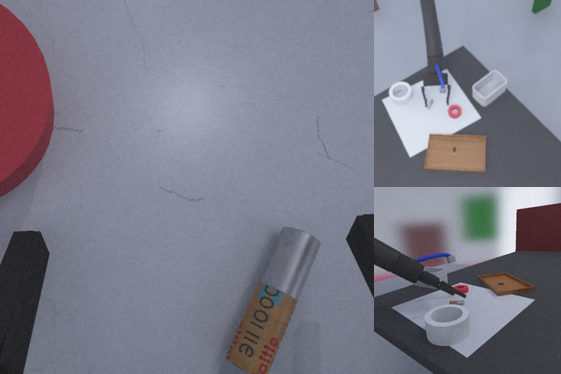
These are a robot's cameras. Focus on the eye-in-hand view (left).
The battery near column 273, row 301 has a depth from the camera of 0.13 meters.
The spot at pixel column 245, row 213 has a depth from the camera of 0.14 meters.
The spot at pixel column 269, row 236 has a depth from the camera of 0.14 meters.
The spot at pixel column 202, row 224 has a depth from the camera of 0.14 meters.
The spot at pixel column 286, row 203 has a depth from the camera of 0.15 meters.
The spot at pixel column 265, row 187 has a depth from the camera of 0.15 meters.
